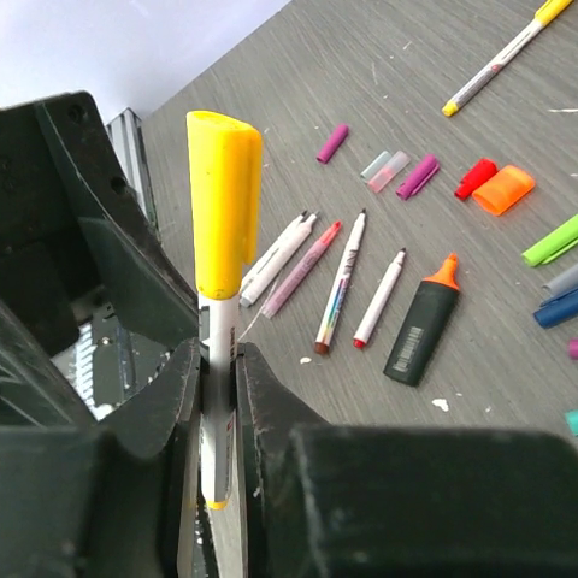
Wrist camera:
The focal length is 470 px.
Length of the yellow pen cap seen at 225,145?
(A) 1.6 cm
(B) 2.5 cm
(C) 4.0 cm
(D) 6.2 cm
C
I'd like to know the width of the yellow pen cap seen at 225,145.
1.4 cm
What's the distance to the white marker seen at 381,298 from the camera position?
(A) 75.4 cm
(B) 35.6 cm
B
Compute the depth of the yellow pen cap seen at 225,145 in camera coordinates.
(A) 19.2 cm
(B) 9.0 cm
B
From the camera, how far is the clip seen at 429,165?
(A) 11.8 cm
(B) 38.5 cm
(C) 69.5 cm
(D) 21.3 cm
B
